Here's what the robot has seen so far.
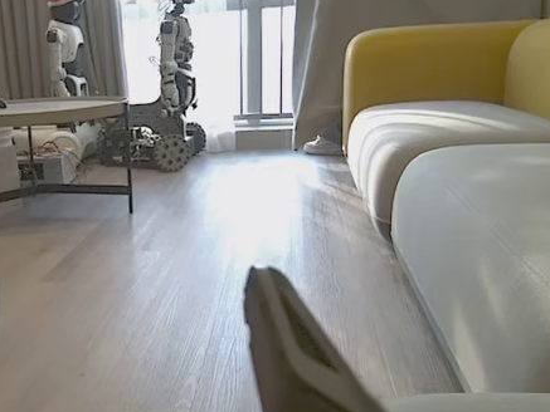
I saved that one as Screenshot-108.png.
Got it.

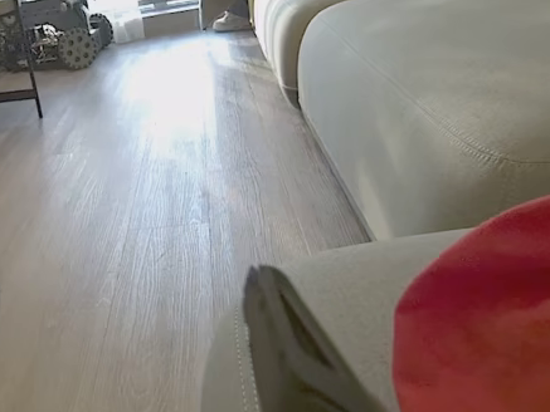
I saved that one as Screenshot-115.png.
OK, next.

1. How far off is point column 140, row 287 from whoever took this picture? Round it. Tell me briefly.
Around 1.1 meters.
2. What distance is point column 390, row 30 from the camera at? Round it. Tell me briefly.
Somewhere near 1.2 meters.
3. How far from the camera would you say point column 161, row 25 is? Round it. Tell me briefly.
I'd say 3.6 meters.
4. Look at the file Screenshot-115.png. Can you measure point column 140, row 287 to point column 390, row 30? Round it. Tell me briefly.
That's roughly 0.6 meters.
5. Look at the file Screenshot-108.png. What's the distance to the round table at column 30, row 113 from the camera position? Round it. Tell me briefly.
Somewhere near 2.1 meters.
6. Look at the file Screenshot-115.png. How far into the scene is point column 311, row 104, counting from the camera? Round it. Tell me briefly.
It's roughly 1.5 meters from the lens.
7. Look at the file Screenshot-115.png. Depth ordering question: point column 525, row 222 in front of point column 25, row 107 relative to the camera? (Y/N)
Y.
